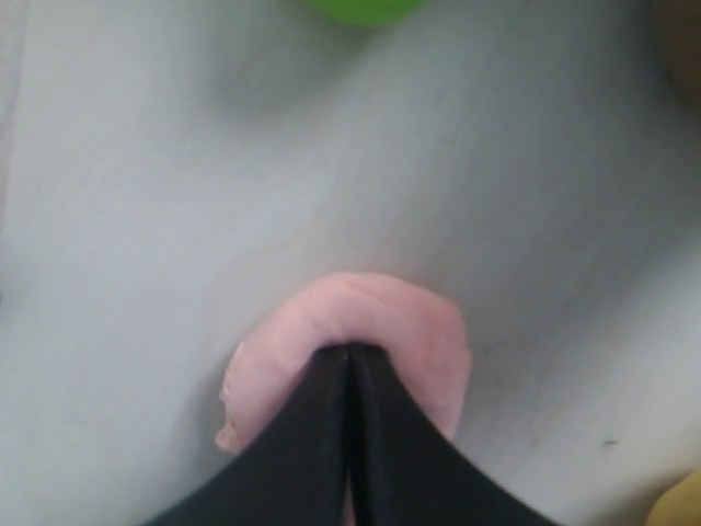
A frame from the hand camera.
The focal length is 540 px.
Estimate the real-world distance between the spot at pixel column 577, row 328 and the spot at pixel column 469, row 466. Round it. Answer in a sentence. The distance separating the spot at pixel column 577, row 328 and the spot at pixel column 469, row 466 is roughly 0.06 metres.
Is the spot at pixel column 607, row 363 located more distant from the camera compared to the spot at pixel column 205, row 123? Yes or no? Yes
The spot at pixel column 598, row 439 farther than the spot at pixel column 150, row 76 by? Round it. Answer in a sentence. The depth gap between the spot at pixel column 150, row 76 and the farther spot at pixel column 598, row 439 is 0.03 metres.
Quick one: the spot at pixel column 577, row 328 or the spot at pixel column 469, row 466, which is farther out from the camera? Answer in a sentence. Of the pair the spot at pixel column 469, row 466 and the spot at pixel column 577, row 328, the one farther out is the spot at pixel column 577, row 328.
